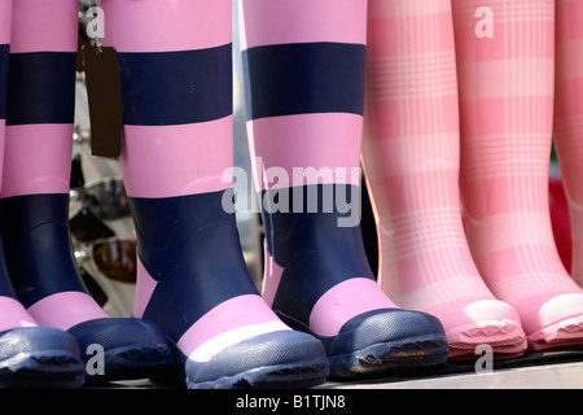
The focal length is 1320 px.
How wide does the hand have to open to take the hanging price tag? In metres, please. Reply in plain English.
0.04 m wide.

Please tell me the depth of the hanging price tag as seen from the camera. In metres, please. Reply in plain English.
I'd estimate 1.55 m.

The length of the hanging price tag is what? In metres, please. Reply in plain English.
0.13 m, roughly.

